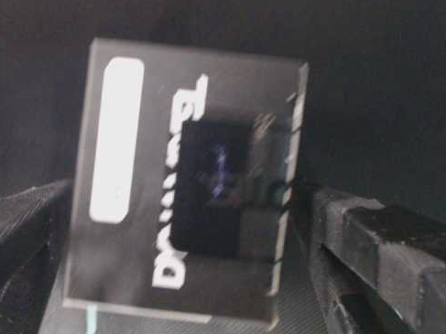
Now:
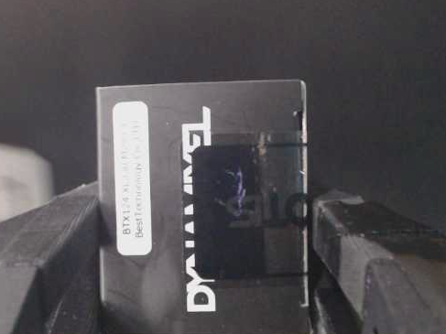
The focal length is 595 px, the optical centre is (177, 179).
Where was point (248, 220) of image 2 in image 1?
moved
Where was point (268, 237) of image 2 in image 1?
moved
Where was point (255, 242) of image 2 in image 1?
moved
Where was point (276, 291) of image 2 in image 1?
moved
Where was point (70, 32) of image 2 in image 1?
out of view
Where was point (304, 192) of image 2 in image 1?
moved
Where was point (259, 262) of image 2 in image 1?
moved
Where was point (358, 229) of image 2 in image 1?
on the gripper
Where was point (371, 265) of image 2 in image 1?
on the gripper
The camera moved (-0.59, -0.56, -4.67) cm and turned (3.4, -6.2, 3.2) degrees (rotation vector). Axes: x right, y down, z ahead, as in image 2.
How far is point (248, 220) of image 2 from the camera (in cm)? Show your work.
Same point in image 1: it moved, so can't triangulate
Estimated depth ≈ 13.1 cm
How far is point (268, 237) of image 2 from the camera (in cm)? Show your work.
Same point in image 1: it moved, so can't triangulate
Estimated depth ≈ 13.0 cm
